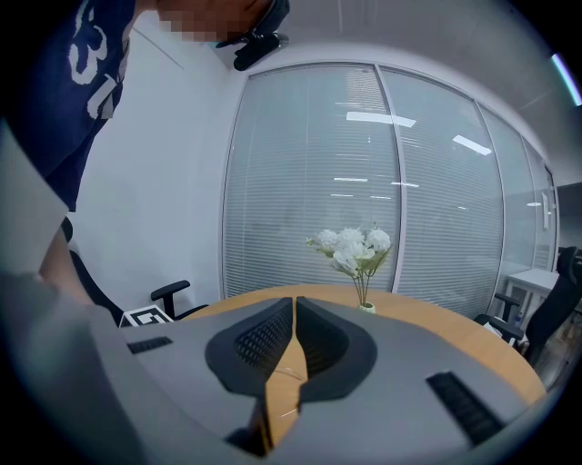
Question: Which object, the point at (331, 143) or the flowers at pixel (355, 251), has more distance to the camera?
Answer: point at (331, 143)

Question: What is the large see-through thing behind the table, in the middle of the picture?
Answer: A glass partition with blinds

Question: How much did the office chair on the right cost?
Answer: I can't tell the chair's price from the photo.

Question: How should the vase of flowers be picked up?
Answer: Gently, by the vase, keeping it upright

